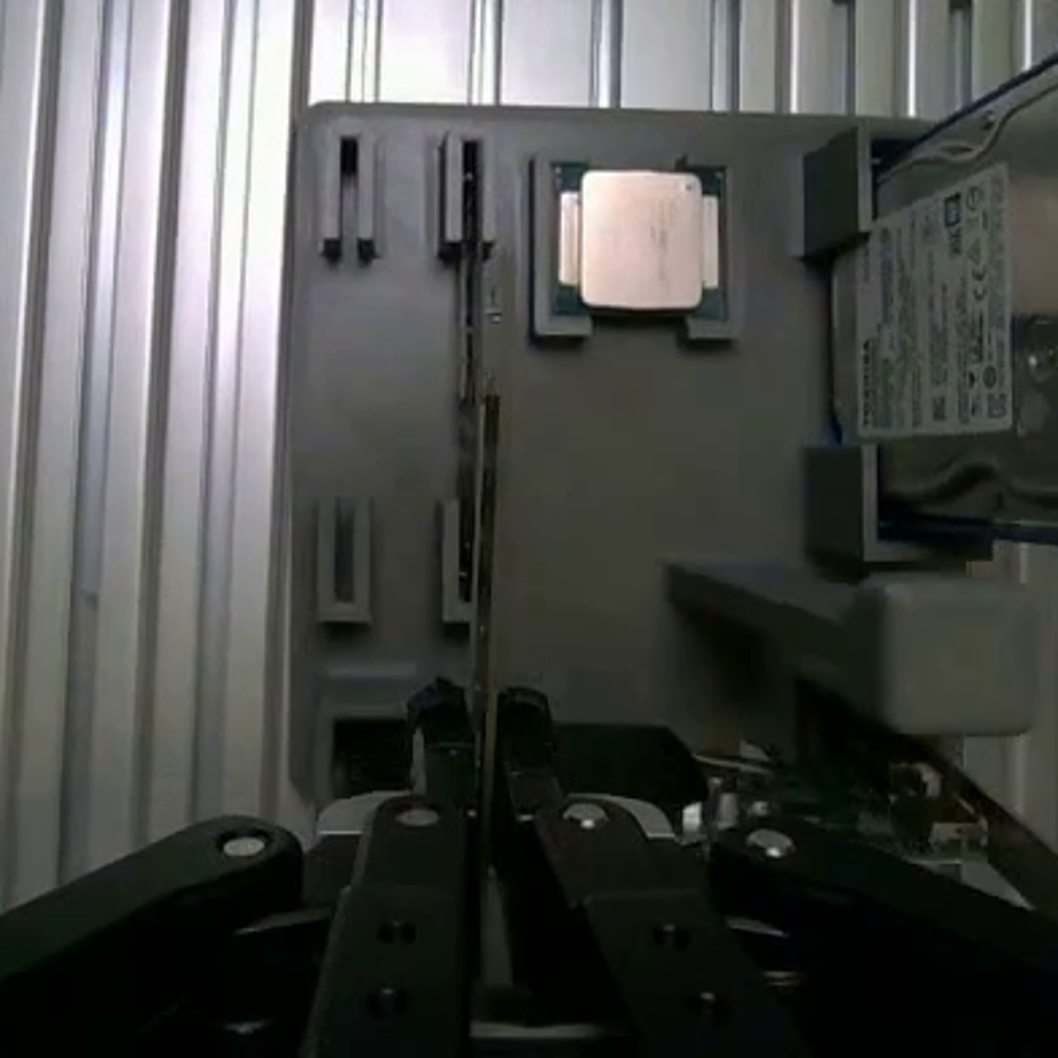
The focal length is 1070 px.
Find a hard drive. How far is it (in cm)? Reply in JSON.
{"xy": [1026, 295], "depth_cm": 23.0}
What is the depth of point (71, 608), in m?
0.327
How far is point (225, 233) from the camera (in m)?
0.337
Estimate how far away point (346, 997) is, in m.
0.076
